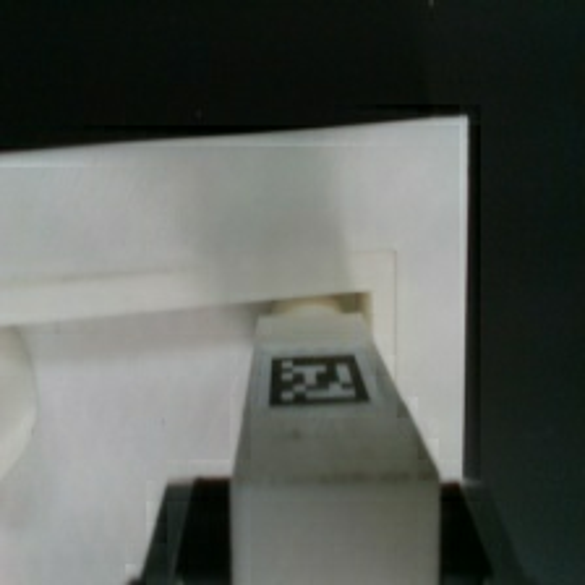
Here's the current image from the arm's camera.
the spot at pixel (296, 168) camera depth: 4.6 in
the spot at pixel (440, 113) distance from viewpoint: 5.6 in
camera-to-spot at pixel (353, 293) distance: 4.8 in
